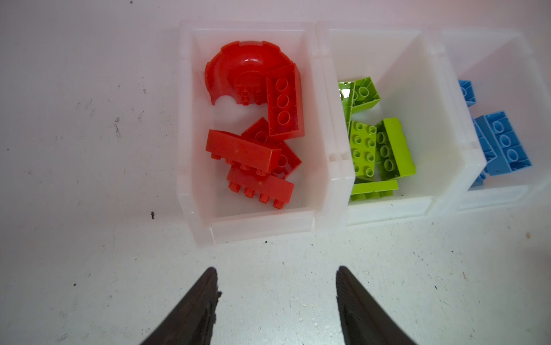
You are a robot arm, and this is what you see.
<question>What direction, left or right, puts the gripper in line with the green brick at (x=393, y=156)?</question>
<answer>Right, that's it.</answer>
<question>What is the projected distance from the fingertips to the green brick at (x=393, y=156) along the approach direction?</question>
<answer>About 134 millimetres along the axis.</answer>
